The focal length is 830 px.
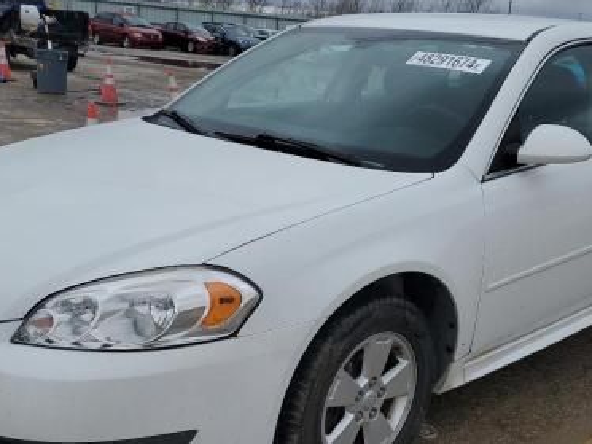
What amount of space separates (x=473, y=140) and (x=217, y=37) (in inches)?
1360

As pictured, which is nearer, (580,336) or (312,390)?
(312,390)

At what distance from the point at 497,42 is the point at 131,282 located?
207cm

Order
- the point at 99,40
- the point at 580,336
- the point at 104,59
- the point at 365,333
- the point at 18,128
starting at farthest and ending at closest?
the point at 99,40
the point at 104,59
the point at 18,128
the point at 580,336
the point at 365,333

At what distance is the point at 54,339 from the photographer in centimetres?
223

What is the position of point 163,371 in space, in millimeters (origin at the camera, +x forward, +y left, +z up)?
(2221, 358, -403)

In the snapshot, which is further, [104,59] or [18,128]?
[104,59]

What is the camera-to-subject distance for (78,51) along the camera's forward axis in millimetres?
20129

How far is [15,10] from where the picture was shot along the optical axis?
63.9 feet

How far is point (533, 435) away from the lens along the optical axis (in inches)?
137

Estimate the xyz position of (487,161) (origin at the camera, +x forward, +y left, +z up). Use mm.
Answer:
(3140, -718, 225)

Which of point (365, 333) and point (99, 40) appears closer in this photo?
point (365, 333)

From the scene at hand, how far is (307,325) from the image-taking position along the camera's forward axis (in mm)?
2440

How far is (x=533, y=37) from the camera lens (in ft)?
11.8

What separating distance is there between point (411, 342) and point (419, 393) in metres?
0.24

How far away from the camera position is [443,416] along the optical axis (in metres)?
3.60

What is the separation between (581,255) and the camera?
11.9 ft

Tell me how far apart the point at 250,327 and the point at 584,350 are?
2732 millimetres

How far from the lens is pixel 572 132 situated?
3.19 m

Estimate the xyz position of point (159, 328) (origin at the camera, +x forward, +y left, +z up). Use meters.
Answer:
(2.25, 0.37, -0.29)

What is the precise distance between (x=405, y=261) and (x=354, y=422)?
1.87ft

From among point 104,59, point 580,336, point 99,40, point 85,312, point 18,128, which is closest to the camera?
point 85,312

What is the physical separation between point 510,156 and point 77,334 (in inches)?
71.7
